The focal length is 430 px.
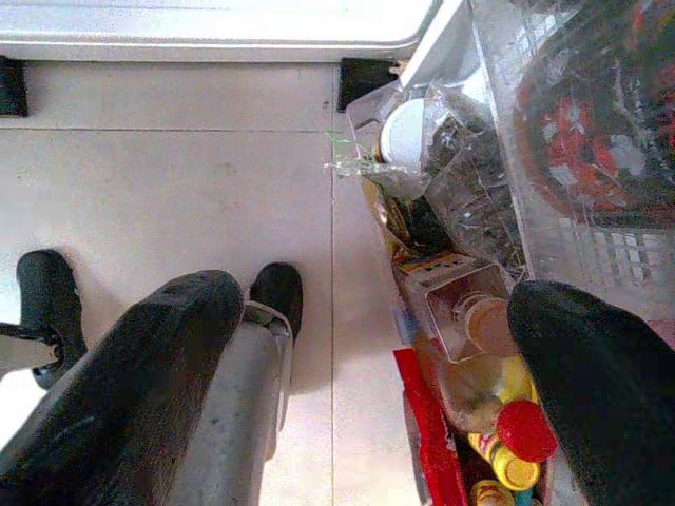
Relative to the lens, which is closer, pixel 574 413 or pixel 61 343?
pixel 574 413

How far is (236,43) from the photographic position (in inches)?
19.93

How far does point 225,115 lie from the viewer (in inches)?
23.35

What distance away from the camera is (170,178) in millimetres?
600

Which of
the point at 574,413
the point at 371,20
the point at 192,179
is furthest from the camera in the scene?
the point at 192,179

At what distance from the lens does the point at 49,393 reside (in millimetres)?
61

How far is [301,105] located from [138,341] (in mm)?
571

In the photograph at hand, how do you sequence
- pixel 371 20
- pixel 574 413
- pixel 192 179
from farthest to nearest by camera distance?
pixel 192 179, pixel 371 20, pixel 574 413

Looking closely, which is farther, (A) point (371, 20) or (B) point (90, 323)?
(B) point (90, 323)

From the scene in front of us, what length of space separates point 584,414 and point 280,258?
1.848 ft

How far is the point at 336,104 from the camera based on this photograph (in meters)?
0.592

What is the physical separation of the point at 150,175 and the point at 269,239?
0.188 metres

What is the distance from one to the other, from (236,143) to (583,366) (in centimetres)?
58.0

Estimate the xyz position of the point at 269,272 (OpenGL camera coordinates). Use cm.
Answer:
(-9.6, -3.4, -60.1)

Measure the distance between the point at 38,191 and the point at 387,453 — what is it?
63.8 centimetres

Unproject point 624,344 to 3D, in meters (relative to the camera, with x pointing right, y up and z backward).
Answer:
(0.047, -0.016, -0.070)

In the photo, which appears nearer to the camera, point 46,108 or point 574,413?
point 574,413

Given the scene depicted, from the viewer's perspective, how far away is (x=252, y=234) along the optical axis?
616mm

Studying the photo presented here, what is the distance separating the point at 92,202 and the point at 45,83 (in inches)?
6.54

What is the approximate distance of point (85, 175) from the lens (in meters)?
0.593

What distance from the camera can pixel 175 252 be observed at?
0.611 m

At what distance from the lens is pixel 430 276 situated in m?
0.379

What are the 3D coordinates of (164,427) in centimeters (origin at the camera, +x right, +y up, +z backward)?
(-2.7, -2.8, -6.6)
